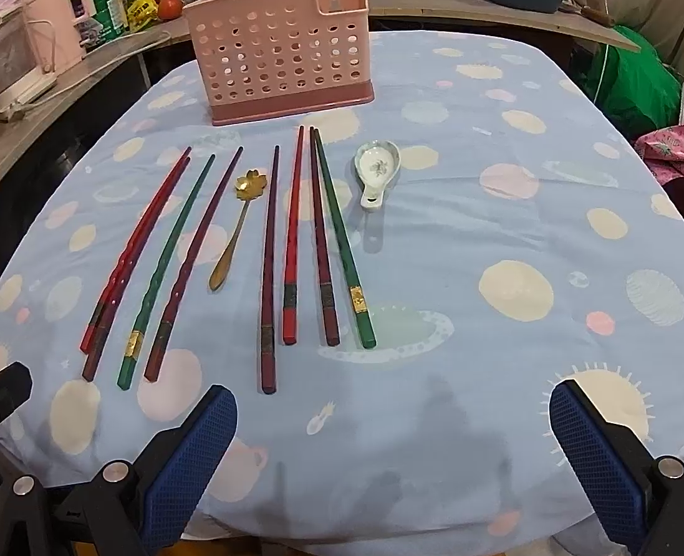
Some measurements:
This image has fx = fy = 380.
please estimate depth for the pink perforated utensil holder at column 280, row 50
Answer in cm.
33.8 centimetres
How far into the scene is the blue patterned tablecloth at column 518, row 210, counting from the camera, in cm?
26.0 centimetres
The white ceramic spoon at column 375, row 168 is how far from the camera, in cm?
30.7 centimetres
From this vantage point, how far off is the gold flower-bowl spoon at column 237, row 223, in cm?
28.9 centimetres
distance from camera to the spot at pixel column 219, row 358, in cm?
21.6 centimetres
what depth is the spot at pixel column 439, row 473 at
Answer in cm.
16.2 centimetres
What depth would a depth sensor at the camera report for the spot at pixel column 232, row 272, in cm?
25.7 centimetres
